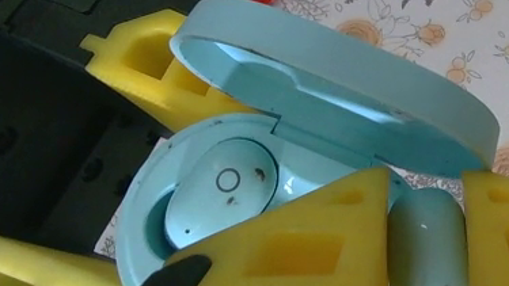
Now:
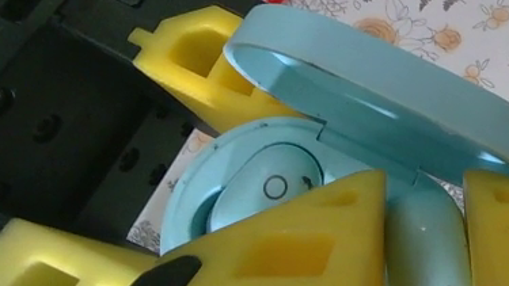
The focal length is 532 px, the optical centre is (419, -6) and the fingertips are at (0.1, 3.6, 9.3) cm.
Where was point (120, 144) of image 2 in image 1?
[81, 154]
